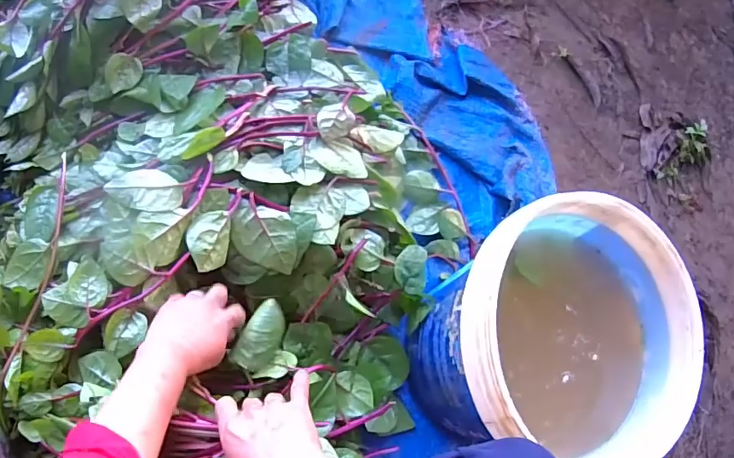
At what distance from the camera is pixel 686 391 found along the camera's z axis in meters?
0.52

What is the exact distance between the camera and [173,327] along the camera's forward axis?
18.40 inches

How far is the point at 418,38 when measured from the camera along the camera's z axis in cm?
91.2

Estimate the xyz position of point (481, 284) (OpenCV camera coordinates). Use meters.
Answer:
(0.108, 0.049, 0.484)

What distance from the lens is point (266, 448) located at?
36.6cm

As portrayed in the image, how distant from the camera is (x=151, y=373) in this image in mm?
398

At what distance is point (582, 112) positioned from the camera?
3.310 feet

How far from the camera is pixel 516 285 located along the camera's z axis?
0.59 metres

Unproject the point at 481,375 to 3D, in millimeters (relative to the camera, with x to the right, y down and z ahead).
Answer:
(107, 129, 458)

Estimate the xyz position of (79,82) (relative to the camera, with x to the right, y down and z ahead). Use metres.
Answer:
(-0.369, -0.214, 0.609)

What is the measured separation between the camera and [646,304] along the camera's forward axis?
61.1 cm

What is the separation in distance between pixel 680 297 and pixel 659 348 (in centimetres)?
7.9

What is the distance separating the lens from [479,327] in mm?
467
